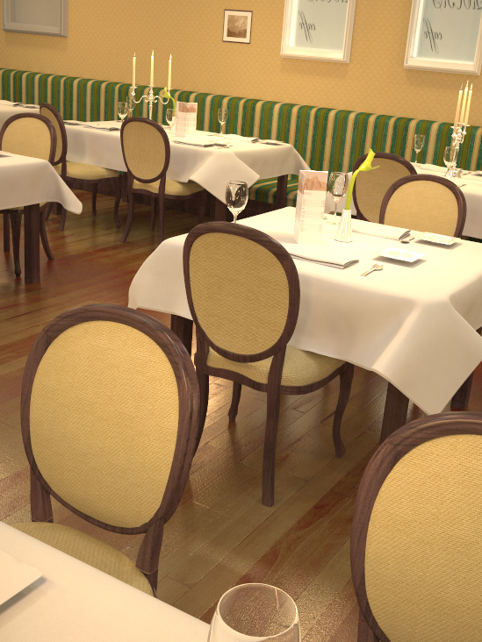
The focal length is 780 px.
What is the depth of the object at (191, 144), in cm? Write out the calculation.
Endpoints: (173, 142), (214, 145)
True size ≈ 30.8 cm
Size in the image = √((214 − 173)² + (145 − 142)²) = 41 px
Depth = focal length × true size ÷ size in the image = 780 × 30.8 ÷ 41 = 586.0 cm
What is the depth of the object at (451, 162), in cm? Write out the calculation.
Endpoints: (452, 145), (448, 178)
True size ≈ 21.3 cm
Size in the image = √((452 − 448)² + (178 − 145)²) = 33 px
Depth = focal length × true size ÷ size in the image = 780 × 21.3 ÷ 33 = 503.5 cm
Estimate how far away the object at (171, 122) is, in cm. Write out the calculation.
Endpoints: (170, 108), (170, 137)
True size ≈ 22.7 cm
Size in the image = 137 − 108 = 29 px
Depth = focal length × true size ÷ size in the image = 780 × 22.7 ÷ 29 = 610.6 cm
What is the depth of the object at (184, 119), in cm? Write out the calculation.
Endpoints: (187, 102), (184, 138)
True size ≈ 28.7 cm
Size in the image = √((187 − 184)² + (138 − 102)²) = 36 px
Depth = focal length × true size ÷ size in the image = 780 × 28.7 ÷ 36 = 621.8 cm
